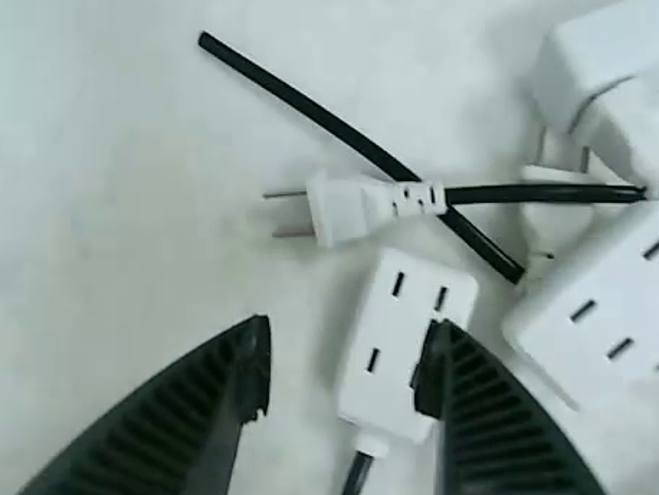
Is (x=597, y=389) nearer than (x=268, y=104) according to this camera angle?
Yes

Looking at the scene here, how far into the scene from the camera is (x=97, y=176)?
0.217 m

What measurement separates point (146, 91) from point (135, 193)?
0.035m

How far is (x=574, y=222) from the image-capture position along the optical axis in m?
0.182

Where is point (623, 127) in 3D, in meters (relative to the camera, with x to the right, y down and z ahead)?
(0.075, -0.031, 0.169)

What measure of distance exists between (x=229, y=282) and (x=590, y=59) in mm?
121

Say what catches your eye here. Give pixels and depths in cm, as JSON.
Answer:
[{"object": "loose two-prong plug", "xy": [337, 212], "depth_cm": 19.0}, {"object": "larger socket block", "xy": [623, 305], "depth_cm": 15.0}]

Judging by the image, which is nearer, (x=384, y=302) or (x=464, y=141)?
(x=384, y=302)

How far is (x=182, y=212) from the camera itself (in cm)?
21.0

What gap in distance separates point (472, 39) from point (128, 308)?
138 millimetres

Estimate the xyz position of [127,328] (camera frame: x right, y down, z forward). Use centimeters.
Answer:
(-6.5, 2.6, 20.7)

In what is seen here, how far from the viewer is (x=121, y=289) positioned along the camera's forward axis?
0.210m

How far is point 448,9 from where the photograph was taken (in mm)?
207

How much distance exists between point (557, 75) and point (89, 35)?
0.154 metres

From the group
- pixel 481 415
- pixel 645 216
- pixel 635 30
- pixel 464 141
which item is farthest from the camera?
pixel 464 141

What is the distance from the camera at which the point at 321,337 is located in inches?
7.78

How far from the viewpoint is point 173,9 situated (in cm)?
22.1

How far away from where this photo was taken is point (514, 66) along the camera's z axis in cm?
20.1
